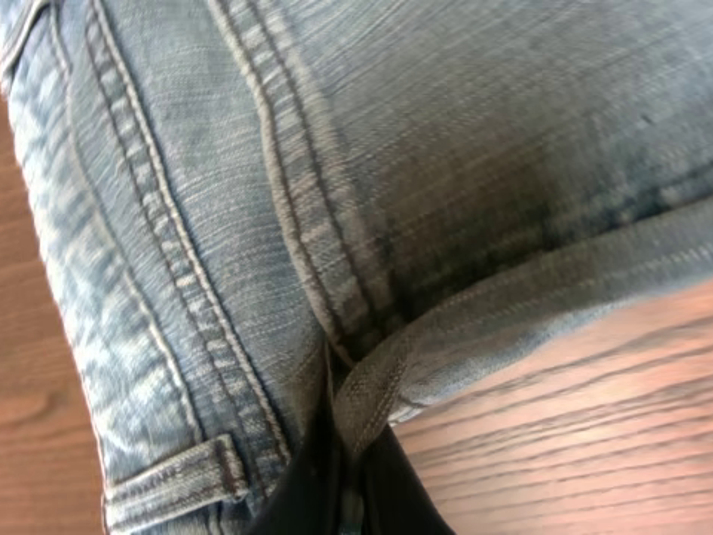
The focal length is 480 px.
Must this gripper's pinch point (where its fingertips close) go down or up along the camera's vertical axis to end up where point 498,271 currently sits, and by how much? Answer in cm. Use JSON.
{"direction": "up", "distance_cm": 3.3}

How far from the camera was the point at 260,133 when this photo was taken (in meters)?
0.168

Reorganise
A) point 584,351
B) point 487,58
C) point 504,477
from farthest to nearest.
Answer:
point 504,477 > point 584,351 > point 487,58

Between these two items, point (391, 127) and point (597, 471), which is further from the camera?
point (597, 471)

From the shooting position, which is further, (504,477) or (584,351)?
(504,477)

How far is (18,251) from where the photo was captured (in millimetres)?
212

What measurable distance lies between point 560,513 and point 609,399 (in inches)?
2.17

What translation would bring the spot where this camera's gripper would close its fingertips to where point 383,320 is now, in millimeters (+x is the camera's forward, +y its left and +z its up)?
(80, -11, 15)

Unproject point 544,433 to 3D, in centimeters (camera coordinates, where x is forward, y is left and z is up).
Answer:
(17.8, -7.0, -6.1)

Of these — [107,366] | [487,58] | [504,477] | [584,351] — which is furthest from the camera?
[107,366]

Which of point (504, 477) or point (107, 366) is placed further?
point (107, 366)

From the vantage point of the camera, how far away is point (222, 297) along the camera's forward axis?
0.607ft

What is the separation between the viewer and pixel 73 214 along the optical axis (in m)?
0.194

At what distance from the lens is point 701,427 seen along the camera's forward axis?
162 millimetres

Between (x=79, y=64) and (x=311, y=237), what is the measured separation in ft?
0.346

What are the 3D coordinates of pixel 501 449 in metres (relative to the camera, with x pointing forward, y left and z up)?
(0.185, -0.056, -0.070)

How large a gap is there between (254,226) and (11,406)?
18.2 cm

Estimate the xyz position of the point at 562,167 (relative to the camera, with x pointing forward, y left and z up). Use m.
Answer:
(0.147, -0.063, 0.031)

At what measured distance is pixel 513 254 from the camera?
159mm

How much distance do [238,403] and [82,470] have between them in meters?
0.126

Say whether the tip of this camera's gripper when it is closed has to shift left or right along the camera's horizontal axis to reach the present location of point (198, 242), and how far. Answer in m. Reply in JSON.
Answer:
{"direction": "left", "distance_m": 0.058}

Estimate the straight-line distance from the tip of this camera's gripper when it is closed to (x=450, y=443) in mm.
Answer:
108

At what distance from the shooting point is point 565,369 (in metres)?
0.168

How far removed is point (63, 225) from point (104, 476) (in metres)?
0.122

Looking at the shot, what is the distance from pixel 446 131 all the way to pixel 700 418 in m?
0.129

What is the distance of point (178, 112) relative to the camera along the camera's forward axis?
6.73 inches

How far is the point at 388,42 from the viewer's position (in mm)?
149
